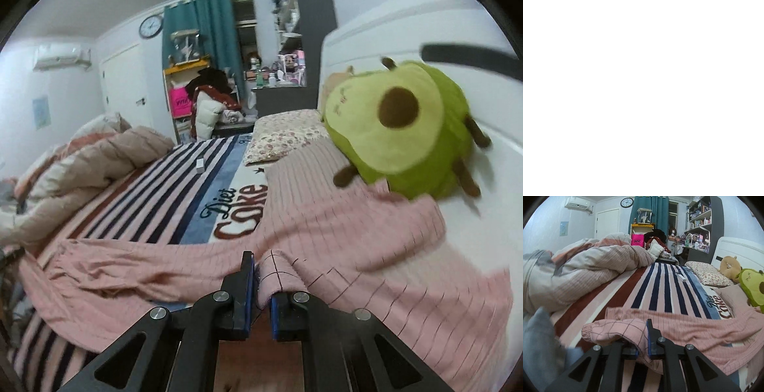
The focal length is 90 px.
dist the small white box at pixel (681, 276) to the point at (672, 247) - 220.0 cm.
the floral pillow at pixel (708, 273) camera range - 66.4 cm.
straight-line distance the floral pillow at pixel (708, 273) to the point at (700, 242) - 126.2 cm.
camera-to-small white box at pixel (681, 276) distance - 69.1 cm.
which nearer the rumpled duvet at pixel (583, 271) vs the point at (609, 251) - The rumpled duvet at pixel (583, 271).
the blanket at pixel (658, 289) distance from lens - 52.9 cm.
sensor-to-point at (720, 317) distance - 33.0 cm.
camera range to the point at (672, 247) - 235.4 cm.
